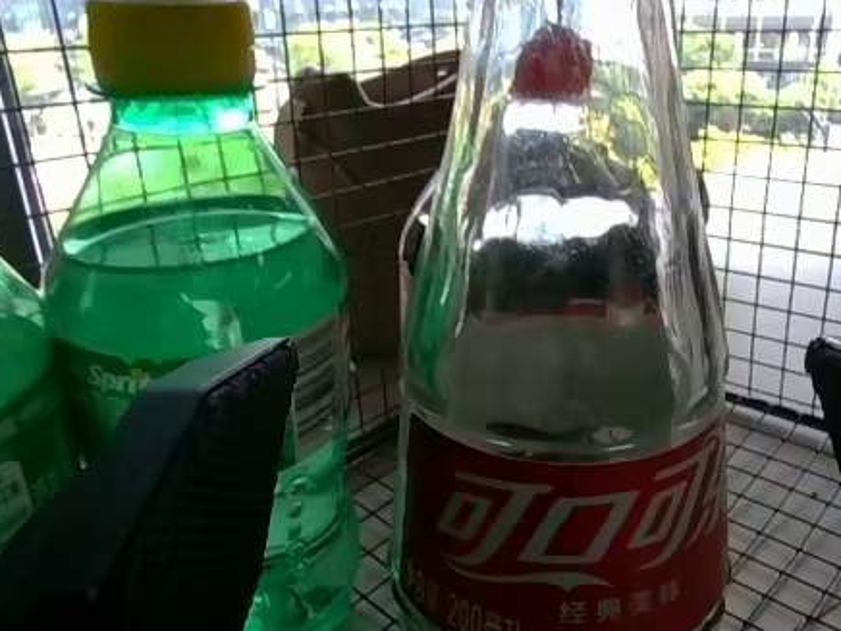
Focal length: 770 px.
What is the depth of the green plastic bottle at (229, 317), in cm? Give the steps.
Physical span ≈ 6.0 cm
Edges: (72, 376), (346, 274)
Span in the image = √((346 - 72)² + (376 - 274)²) = 292 px
Depth = focal length × physical span / span in the image = 770 × 6.0 / 292 = 15.8 cm
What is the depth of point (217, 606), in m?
0.073
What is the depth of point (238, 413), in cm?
8.1
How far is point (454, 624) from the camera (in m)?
0.106
